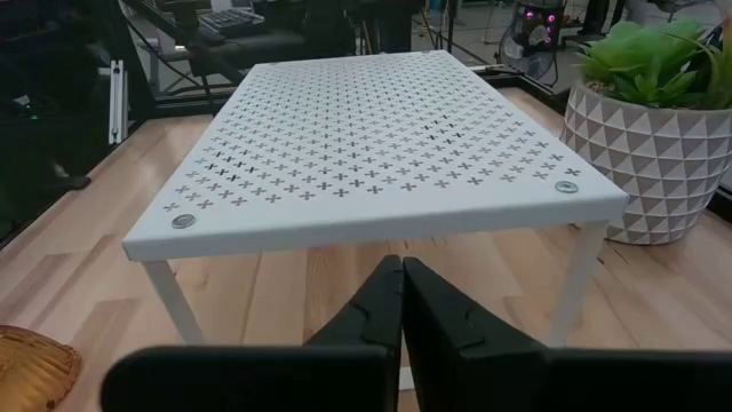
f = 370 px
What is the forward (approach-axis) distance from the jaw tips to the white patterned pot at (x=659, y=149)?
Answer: 187 millimetres forward.
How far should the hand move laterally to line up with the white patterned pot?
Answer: It comes to 216 millimetres right.
